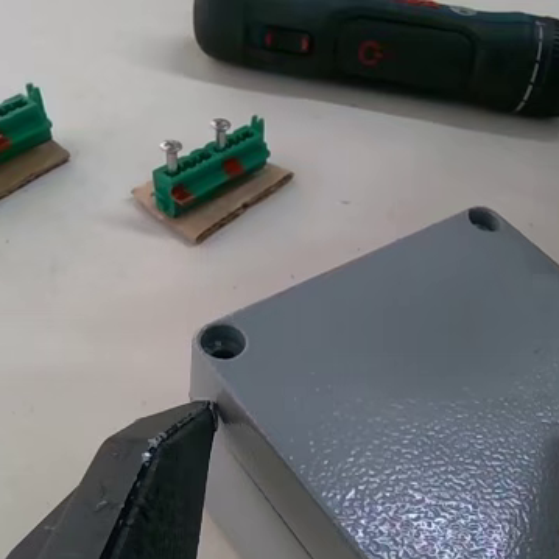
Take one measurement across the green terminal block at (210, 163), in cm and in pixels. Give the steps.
True size ≈ 1.5 cm
Edge pixels: (202, 148), (224, 188)
Size in pixels = √((224 - 202)² + (188 - 148)²) = 46 px
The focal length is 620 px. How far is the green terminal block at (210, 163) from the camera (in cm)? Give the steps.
Distance = focal length × true size / size in pixels = 620 × 1.5 / 46 = 20.2 cm
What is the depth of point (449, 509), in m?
0.095
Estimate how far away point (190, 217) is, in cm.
20.0
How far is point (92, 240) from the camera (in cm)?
19.1
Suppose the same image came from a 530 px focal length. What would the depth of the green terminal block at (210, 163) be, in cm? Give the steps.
Distance = focal length × true size / size in pixels = 530 × 1.5 / 46 = 17.3 cm
